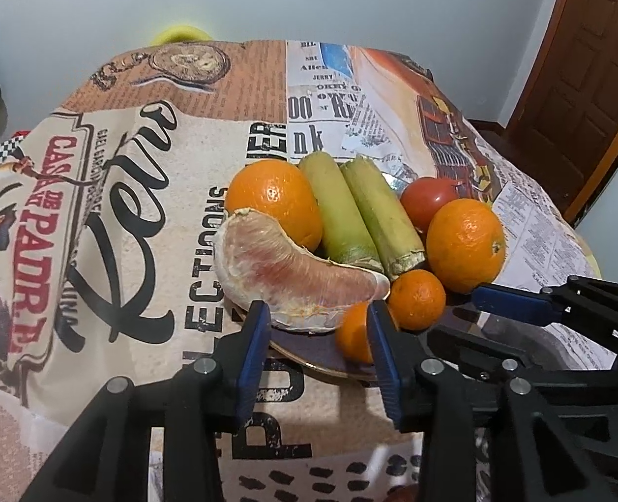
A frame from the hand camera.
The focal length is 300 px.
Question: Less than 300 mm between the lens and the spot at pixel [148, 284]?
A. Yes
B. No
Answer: A

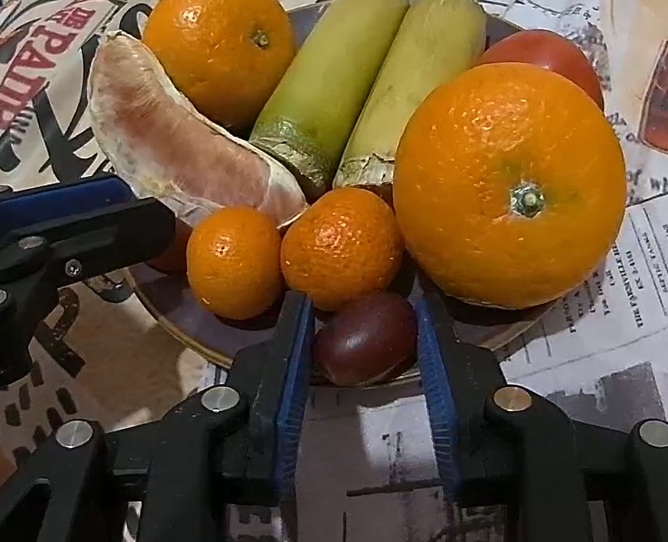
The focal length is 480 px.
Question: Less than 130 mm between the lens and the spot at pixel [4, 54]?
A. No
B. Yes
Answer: A

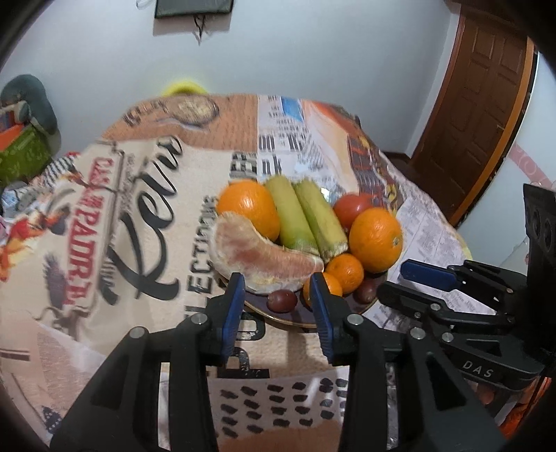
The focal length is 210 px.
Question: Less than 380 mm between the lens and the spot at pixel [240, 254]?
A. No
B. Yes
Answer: B

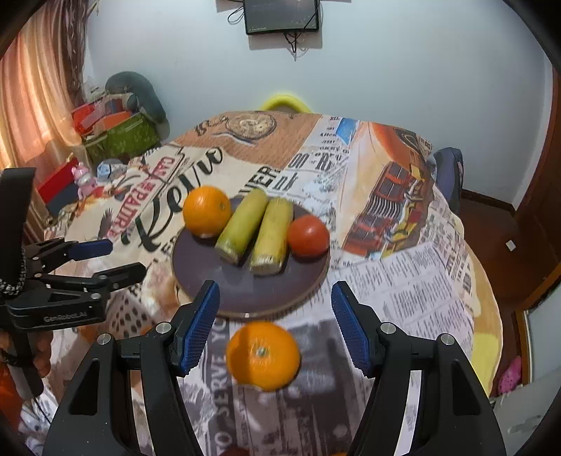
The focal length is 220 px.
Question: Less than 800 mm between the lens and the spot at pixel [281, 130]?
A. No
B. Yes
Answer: B

